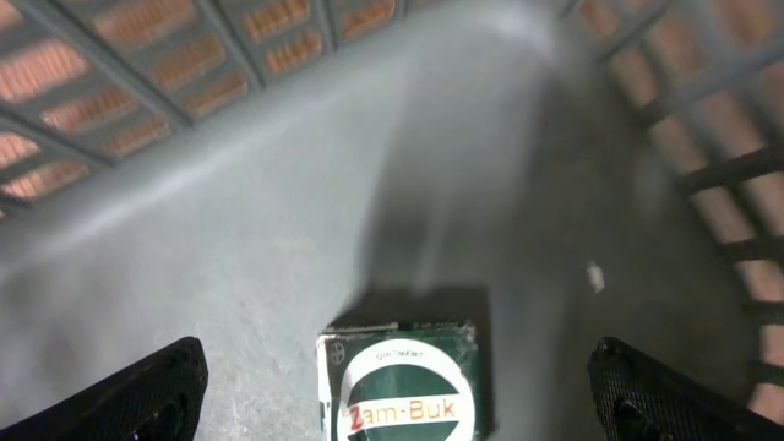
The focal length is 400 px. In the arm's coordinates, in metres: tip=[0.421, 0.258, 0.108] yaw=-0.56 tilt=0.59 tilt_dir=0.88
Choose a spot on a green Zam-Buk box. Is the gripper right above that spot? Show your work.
Green Zam-Buk box: pixel (398, 371)
Going straight down, the gripper lands at: (379, 329)
Gap right in the picture ≈ 0.007 m
Gap up in the picture ≈ -0.015 m
Picture right, in the arm's axes = (cos(yaw), sin(yaw)) = (cos(-0.56), sin(-0.56)) = (0.847, -0.531)
Picture up, in the arm's axes = (-sin(yaw), cos(yaw)) = (0.531, 0.847)
Move = gap right × picture right + gap up × picture up = 0.007 × (0.847, -0.531) + (-0.015) × (0.531, 0.847) = (-0.002, -0.016) m
New position = tip + move = (0.421, 0.258) + (-0.002, -0.016) = (0.419, 0.242) m
Length of the move = √((-0.002)² + (-0.016)²) = 0.016 m
Lined up (within 0.02 m)? 0.016 < 0.02, so yes
